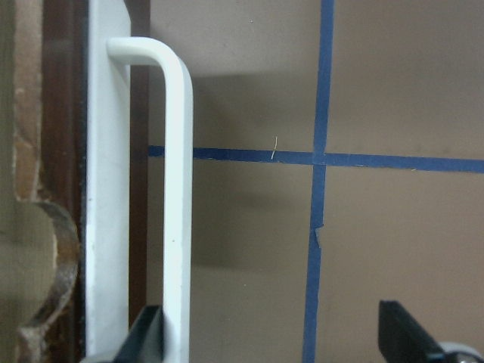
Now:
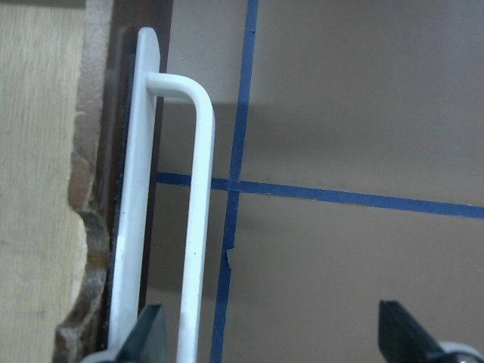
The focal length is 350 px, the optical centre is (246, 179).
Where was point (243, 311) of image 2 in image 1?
[337, 292]
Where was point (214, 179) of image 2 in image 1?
[295, 153]
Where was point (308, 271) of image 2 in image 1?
[409, 249]
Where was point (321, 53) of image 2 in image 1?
out of view
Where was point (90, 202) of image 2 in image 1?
moved
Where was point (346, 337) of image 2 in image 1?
[456, 319]
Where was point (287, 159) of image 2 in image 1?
[380, 125]
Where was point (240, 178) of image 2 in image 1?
[326, 150]
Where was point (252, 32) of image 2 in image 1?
out of view
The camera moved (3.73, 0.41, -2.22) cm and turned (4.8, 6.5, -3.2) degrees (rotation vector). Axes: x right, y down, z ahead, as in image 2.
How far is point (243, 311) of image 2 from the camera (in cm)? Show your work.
In image 1: (337, 292)
Lens distortion: small
Without the rotation = (337, 292) rotated by (-4.8, -6.5, 3.2) degrees = (291, 326)
Parallax in x = 291 - 243 = 48 px
Pixels from centre = 291 - 246 = 45 px
Depth = (focal length * move right - pixels from centre * move ahead) / parallax = (350 * 3.73 - 45 * (-2.22)) / 48 = (1305.5 - (-99.9)) / 48 = 1405.4 / 48 = 29.3 cm
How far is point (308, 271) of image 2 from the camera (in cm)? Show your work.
In image 1: (409, 249)
Lens distortion: small
Without the rotation = (409, 249) rotated by (-4.8, -6.5, 3.2) degrees = (361, 284)
Parallax in x = 361 - 308 = 53 px
Pixels from centre = 361 - 246 = 115 px
Depth = (focal length * move right - pixels from centre * move ahead) / parallax = (350 * 3.73 - 115 * (-2.22)) / 53 = (1305.5 - (-255.3)) / 53 = 1560.8 / 53 = 29.4 cm
